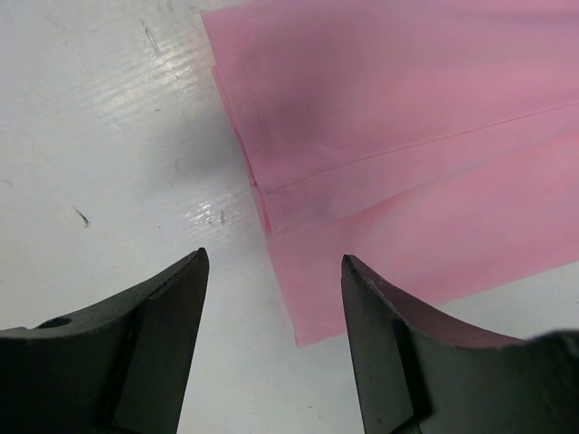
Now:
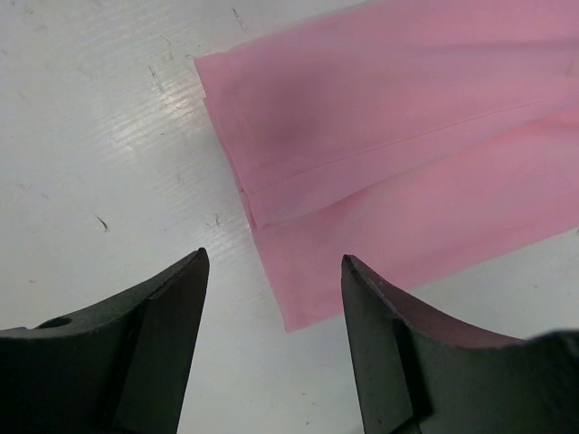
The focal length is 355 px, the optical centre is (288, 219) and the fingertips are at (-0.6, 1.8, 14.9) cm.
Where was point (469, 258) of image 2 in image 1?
[508, 273]
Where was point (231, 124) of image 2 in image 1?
[246, 102]
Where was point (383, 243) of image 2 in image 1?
[415, 255]
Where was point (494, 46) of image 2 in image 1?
out of view
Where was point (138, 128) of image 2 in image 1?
[127, 102]
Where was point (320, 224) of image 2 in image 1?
[346, 230]
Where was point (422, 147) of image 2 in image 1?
[472, 146]
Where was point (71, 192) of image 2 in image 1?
[41, 178]
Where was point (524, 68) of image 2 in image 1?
out of view
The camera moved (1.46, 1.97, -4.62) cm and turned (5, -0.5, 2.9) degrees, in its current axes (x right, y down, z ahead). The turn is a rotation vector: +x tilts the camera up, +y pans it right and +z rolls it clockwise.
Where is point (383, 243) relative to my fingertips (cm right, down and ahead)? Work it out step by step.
Same point in image 1: (415, 255)
Lens distortion: small
With the camera's turn undone = (415, 255) rotated by (-5, 0.5, -2.9) degrees = (423, 280)
Parallax in x = 423 − 383 = 40 px
Pixels from centre = 423 − 288 = 135 px
Depth = (focal length × move right − pixels from centre × move ahead) ÷ parallax = (355 × 1.46 − 135 × (-4.62)) ÷ 40 = (518.3 − (-623.7)) ÷ 40 = 1142 ÷ 40 = 28.6 cm
Right of the camera = (x − centre x) × depth ÷ focal length = (383 − 288) × 28.6 ÷ 355 = 7.7 cm
Down from the camera = (y − centre y) × depth ÷ focal length = (243 − 219) × 28.6 ÷ 355 = 1.9 cm
Offset = (right, down, depth) − fingertips = (7.7, 1.9, 28.6) − (-0.6, 1.8, 14.9) = (8.3, 0.1, 13.7) cm
Is that point where the fingertips would close? no
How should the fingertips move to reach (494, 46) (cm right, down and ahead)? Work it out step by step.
Same point in image 1: out of view, so can't triangulate
Depth by eye ≈ 24.5 cm
Right of the camera ≈ 14.4 cm
Down from the camera ≈ -12.1 cm
Offset = (right, down, depth) − fingertips = (14.4, -12.1, 24.5) − (-0.6, 1.8, 14.9) = (15.0, -13.9, 9.6) cm
Is that point where the fingertips would close? no
